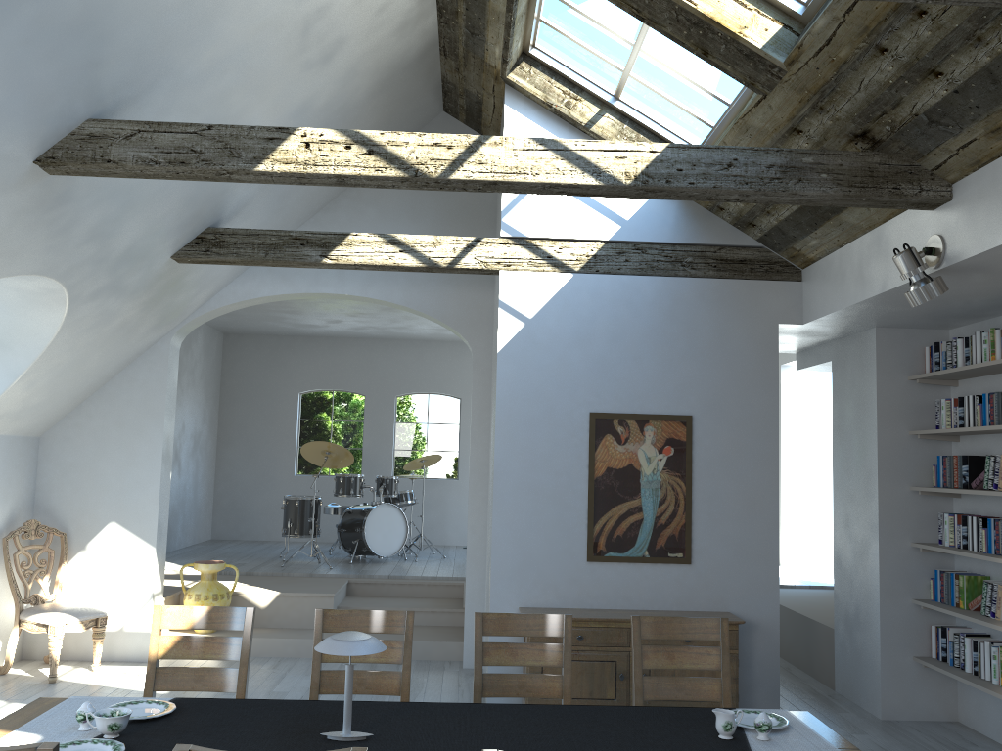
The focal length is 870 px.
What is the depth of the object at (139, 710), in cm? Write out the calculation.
Opposite edges: (110, 705), (175, 708)
True size ≈ 24.1 cm
Size in the image = √((175 − 110)² + (708 − 705)²) = 65 px
Distance from the camera = focal length × true size / size in the image = 870 × 24.1 / 65 = 322.6 cm
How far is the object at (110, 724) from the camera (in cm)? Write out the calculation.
Opposite edges: (93, 720), (129, 720)
True size ≈ 12.3 cm
Size in the image = 129 − 93 = 36 px
Distance from the camera = focal length × true size / size in the image = 870 × 12.3 / 36 = 297.2 cm
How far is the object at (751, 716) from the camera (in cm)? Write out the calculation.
Opposite edges: (735, 718), (789, 721)
True size ≈ 20.6 cm
Size in the image = √((789 − 735)² + (721 − 718)²) = 54 px
Distance from the camera = focal length × true size / size in the image = 870 × 20.6 / 54 = 331.9 cm
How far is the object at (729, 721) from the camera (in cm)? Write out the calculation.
Opposite edges: (727, 709), (727, 739)
True size ≈ 11.2 cm
Size in the image = 739 − 709 = 30 px
Distance from the camera = focal length × true size / size in the image = 870 × 11.2 / 30 = 324.8 cm
